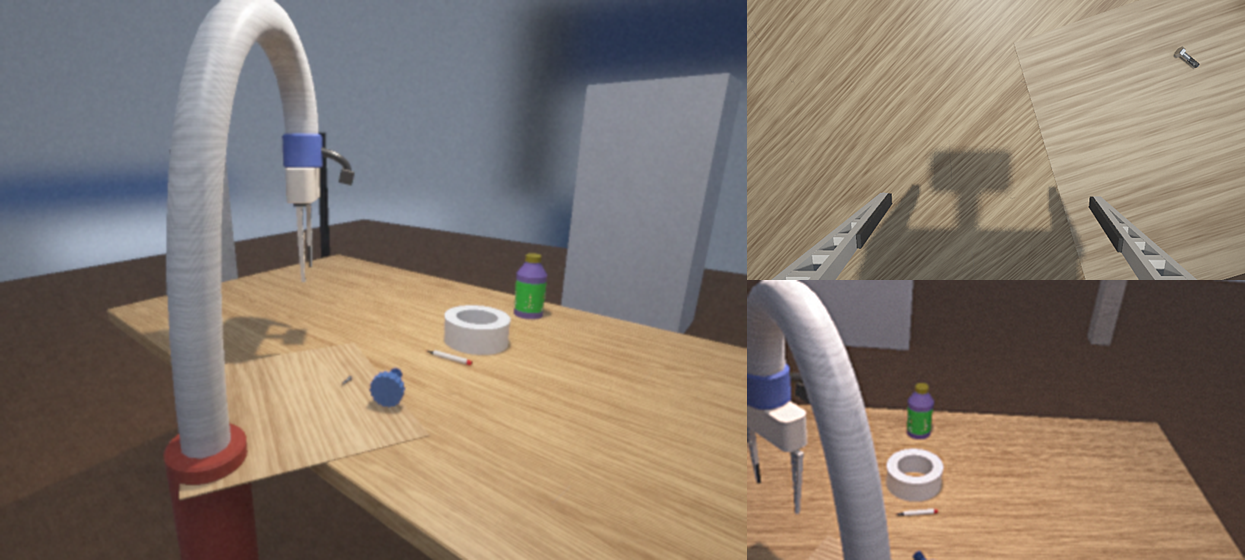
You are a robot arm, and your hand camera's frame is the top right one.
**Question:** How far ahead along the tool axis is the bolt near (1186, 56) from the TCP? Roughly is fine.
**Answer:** Around 0.12 m forward.

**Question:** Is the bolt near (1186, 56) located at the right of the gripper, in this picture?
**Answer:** Yep

